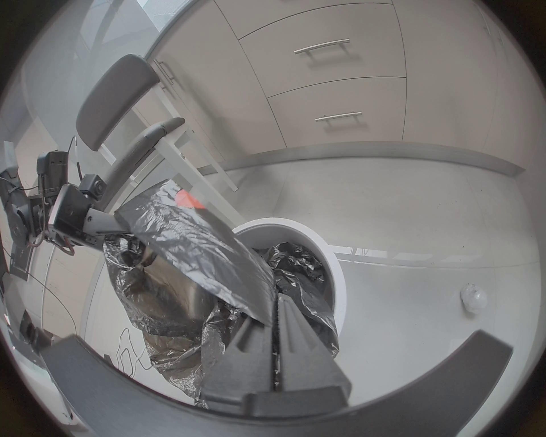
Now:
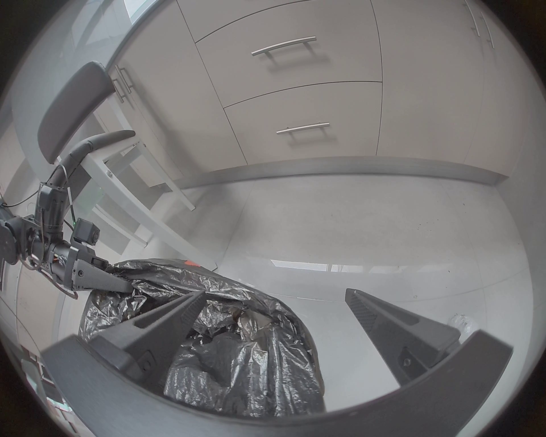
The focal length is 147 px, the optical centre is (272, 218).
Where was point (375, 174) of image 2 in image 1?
[402, 158]
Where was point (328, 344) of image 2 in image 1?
[359, 298]
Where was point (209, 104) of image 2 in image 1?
[253, 95]
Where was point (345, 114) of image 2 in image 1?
[375, 105]
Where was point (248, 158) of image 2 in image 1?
[288, 142]
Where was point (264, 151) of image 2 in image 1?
[303, 136]
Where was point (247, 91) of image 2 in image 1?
[289, 84]
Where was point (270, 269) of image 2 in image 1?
hidden
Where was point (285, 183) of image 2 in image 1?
[320, 164]
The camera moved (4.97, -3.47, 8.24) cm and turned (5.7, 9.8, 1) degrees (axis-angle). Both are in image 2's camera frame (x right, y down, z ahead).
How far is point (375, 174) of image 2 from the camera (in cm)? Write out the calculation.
Match in image 1: (402, 158)
Lens distortion: too large to triangulate
Estimated depth ≈ 49.4 cm
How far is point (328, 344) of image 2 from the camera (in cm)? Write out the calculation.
Match in image 1: (359, 298)
Lens distortion: too large to triangulate
Estimated depth ≈ 23.9 cm
